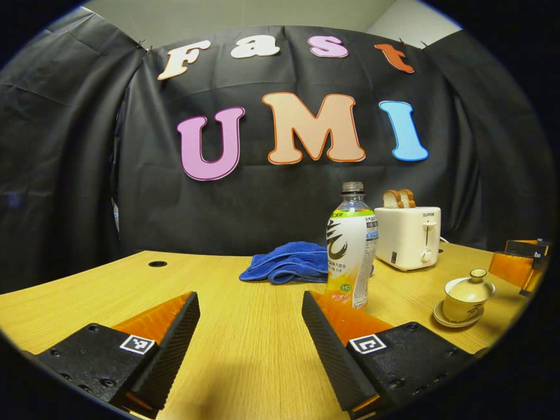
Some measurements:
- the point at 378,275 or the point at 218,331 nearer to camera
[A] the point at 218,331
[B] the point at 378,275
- A
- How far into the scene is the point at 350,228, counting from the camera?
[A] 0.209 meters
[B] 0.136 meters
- A
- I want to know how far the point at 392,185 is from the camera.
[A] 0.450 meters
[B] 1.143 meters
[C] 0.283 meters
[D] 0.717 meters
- D
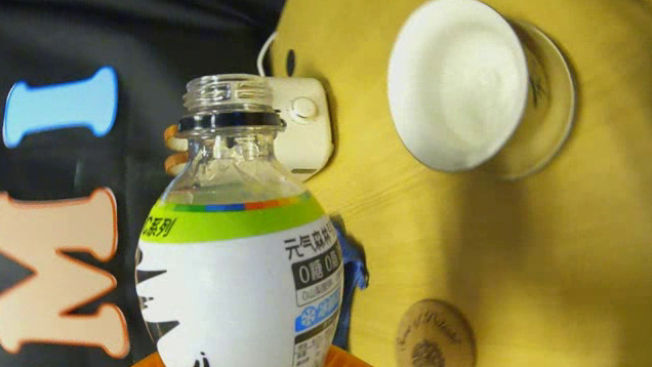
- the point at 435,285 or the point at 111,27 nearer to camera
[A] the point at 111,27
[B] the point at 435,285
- B
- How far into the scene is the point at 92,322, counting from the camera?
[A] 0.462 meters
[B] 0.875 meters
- A
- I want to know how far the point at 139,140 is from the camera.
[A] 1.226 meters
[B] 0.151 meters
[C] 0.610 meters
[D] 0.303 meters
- C
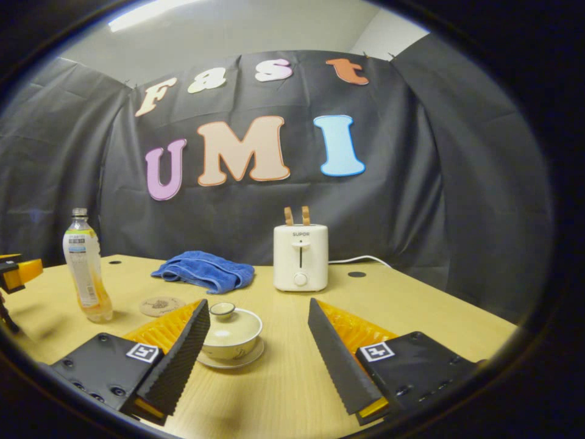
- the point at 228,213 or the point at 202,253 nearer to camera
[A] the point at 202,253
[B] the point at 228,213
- A
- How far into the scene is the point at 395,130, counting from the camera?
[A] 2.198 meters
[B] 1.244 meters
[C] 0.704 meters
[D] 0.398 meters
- C
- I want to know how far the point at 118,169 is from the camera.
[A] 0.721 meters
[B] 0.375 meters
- A
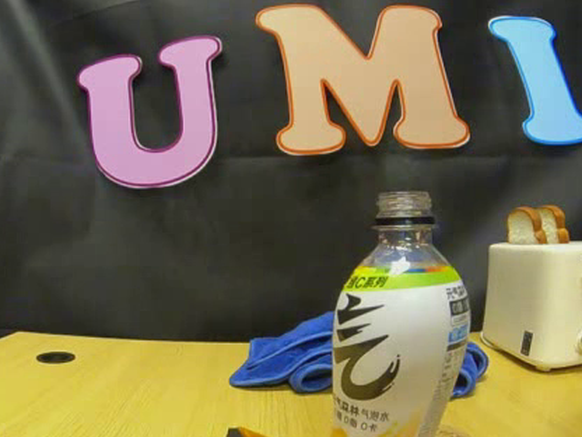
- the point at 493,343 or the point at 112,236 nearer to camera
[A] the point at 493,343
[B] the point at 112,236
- A
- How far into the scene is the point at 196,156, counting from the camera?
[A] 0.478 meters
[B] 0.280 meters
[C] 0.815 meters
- C
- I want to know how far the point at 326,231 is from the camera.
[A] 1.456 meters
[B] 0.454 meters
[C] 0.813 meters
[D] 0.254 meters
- C
